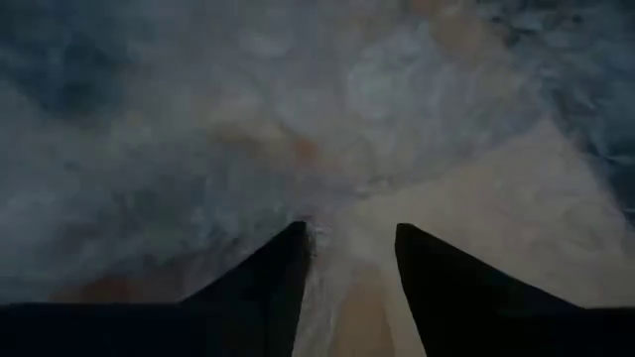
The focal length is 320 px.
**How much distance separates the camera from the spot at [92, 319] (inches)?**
1.3 inches

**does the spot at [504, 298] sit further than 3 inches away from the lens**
no

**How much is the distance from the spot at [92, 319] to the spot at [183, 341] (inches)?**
0.4 inches

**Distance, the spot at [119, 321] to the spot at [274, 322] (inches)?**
1.4 inches

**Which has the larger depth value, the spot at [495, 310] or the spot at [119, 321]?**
the spot at [495, 310]

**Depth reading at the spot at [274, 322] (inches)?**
2.5 inches

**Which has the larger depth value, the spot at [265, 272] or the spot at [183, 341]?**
the spot at [265, 272]

